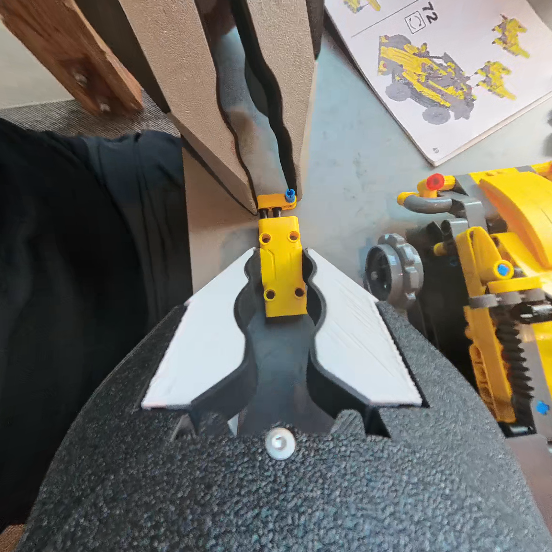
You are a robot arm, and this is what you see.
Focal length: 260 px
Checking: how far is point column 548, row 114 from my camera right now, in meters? 0.164
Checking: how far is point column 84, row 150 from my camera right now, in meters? 0.275
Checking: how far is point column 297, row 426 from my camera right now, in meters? 0.139
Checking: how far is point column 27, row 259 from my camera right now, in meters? 0.168
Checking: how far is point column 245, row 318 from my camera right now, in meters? 0.101
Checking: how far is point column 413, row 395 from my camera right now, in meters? 0.064
